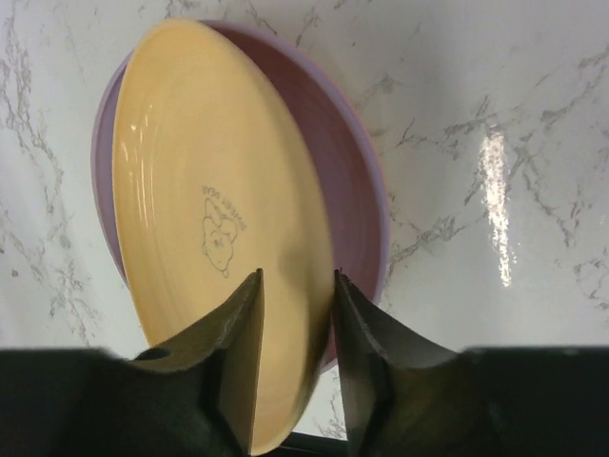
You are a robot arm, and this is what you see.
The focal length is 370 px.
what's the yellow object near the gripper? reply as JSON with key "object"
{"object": "plate"}
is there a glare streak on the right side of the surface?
Yes, a bright one.
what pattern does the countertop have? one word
Marbled
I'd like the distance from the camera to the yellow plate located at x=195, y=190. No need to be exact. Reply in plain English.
The depth of the yellow plate located at x=195, y=190 is 0.21m.
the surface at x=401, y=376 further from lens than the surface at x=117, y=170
No.
